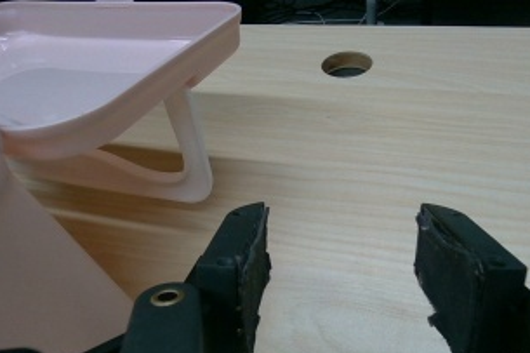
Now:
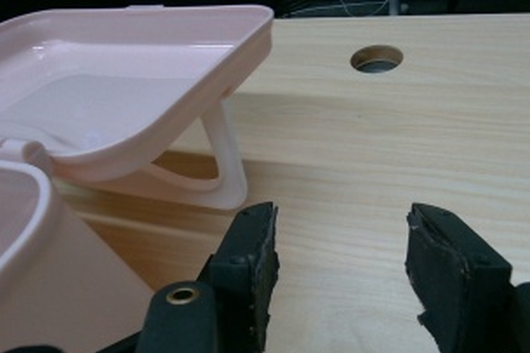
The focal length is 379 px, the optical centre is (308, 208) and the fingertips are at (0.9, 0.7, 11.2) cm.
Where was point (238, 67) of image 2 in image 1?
[204, 57]
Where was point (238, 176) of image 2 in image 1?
[204, 169]
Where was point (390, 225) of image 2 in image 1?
[354, 219]
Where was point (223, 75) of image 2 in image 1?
[188, 64]
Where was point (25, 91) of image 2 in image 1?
out of view
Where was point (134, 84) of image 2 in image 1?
[100, 75]
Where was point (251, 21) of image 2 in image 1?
[218, 16]
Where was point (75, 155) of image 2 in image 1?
[27, 129]
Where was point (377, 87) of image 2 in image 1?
[347, 91]
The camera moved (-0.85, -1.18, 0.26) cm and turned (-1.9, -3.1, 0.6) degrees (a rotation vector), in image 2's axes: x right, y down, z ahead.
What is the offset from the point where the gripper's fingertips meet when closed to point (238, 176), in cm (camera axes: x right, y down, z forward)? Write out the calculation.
Match in image 1: (204, 169)
Lens distortion: small
With the camera's turn undone = (204, 169) rotated by (1.9, 3.1, -0.6) degrees = (225, 158)
Shift in y = 158 - 176 = -18 px
Pixels from centre = 158 - 208 = -50 px
Depth = (focal length · move down - pixels from centre · move ahead) / shift = (379 · (-1.18) - (-50) · 0.26) / (-18) = (-447.22 - (-13)) / (-18) = -434.22 / (-18) = 24.1 cm
Right of the camera = (x - centre x) · depth / focal length = (238 - 308) · 24.1 / 379 = -4.5 cm
Down from the camera = (y - centre y) · depth / focal length = (176 - 208) · 24.1 / 379 = -2.0 cm
From the fingertips = (right, down, depth) - fingertips = (-4.5, -2.0, 24.1) - (0.9, 0.7, 11.2) = (-5.4, -2.7, 12.9) cm
Would the fingertips close on that exact spot? no
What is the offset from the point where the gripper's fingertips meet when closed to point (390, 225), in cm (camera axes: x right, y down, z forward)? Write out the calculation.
Match in image 1: (354, 219)
Lens distortion: small
With the camera's turn undone = (354, 219) rotated by (1.9, 3.1, -0.6) degrees = (375, 206)
Shift in y = 206 - 225 = -19 px
Pixels from centre = 206 - 208 = -2 px
Depth = (focal length · move down - pixels from centre · move ahead) / shift = (379 · (-1.18) - (-2) · 0.26) / (-19) = (-447.22 - (-0.52)) / (-19) = -446.7 / (-19) = 23.5 cm
Right of the camera = (x - centre x) · depth / focal length = (390 - 308) · 23.5 / 379 = 5.1 cm
Down from the camera = (y - centre y) · depth / focal length = (225 - 208) · 23.5 / 379 = 1.1 cm
From the fingertips = (right, down, depth) - fingertips = (5.1, 1.1, 23.5) - (0.9, 0.7, 11.2) = (4.2, 0.4, 12.3) cm
Would the fingertips close on that exact spot? no
